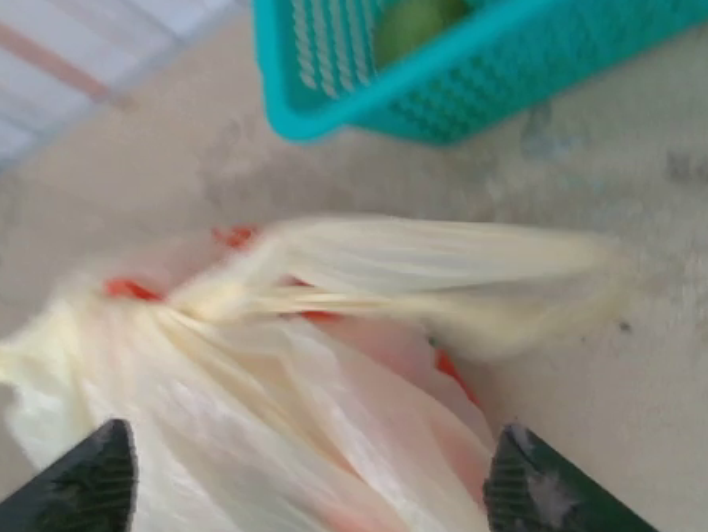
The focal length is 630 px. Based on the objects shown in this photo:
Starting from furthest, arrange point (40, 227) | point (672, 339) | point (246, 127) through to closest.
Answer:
point (40, 227), point (246, 127), point (672, 339)

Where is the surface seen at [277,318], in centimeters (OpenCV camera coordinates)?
(-2.8, 1.9, 22.7)

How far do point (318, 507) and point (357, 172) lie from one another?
230mm

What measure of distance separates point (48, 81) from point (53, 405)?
56.2 centimetres

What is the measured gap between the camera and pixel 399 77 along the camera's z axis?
254mm

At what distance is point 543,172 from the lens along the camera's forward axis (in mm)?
321

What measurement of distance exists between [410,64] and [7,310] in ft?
1.889

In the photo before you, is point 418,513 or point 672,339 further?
point 672,339

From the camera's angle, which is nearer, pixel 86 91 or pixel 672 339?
pixel 672 339

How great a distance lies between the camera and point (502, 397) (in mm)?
302

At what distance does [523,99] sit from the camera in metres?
0.321

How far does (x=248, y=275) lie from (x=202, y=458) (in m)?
0.066

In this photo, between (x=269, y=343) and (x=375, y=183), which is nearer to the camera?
(x=269, y=343)

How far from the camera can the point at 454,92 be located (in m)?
0.291

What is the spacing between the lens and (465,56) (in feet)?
0.798

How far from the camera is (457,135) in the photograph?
13.64 inches

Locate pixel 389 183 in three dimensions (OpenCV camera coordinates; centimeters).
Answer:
(2.1, -5.0, 37.9)

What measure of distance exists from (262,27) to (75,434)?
218mm

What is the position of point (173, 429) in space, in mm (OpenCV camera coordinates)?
(-63, 57, 217)

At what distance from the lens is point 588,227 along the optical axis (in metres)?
0.300

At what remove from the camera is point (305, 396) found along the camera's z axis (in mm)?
221

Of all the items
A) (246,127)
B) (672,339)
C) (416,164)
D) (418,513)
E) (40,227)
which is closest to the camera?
(418,513)

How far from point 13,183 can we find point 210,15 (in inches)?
13.79
